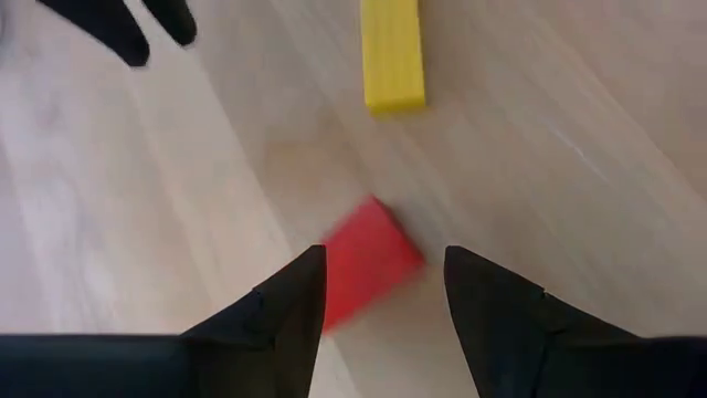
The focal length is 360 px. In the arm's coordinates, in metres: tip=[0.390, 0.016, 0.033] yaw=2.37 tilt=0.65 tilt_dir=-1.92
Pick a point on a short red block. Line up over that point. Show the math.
Short red block: pixel (370, 260)
Spot straight below the gripper: (399, 268)
Gap right in the image ≈ -0.009 m
Gap up in the image ≈ 0.002 m
Image right, in the arm's axes = (cos(yaw), sin(yaw)) = (cos(2.37), sin(2.37)) = (-0.717, 0.697)
Image up, in the arm's axes = (-sin(yaw), cos(yaw)) = (-0.697, -0.717)
Move = gap right × image right + gap up × image up = -0.009 × (-0.717, 0.697) + 0.002 × (-0.697, -0.717) = (0.005, -0.008) m
New position = tip + move = (0.390, 0.016) + (0.005, -0.008) = (0.395, 0.008) m
Distance to move = √(0.005² + (-0.008)²) = 0.009 m
Lined up before moving (within 0.02 m)? 0.009 < 0.02, so yes
